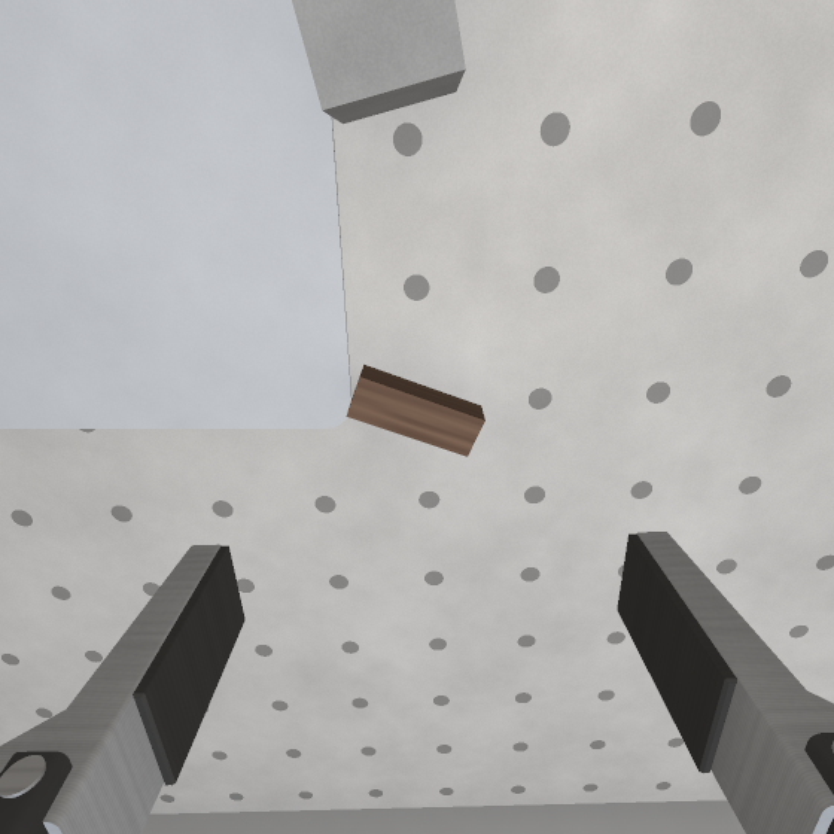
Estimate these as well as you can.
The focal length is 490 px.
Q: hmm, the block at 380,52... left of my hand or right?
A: Left
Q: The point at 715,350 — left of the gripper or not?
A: No
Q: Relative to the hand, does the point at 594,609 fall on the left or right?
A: Right
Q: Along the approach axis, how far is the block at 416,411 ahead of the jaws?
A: 104 millimetres
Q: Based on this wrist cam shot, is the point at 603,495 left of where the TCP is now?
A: No
